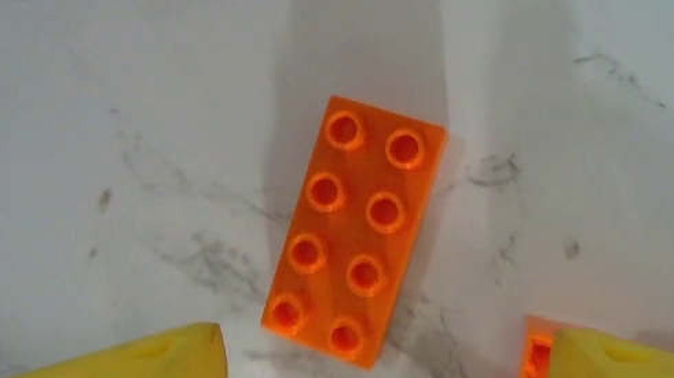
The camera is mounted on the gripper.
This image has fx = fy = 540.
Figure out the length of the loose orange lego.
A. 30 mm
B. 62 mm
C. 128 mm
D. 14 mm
B
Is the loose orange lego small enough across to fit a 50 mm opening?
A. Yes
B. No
A
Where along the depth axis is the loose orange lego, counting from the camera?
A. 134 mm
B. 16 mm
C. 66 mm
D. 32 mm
A
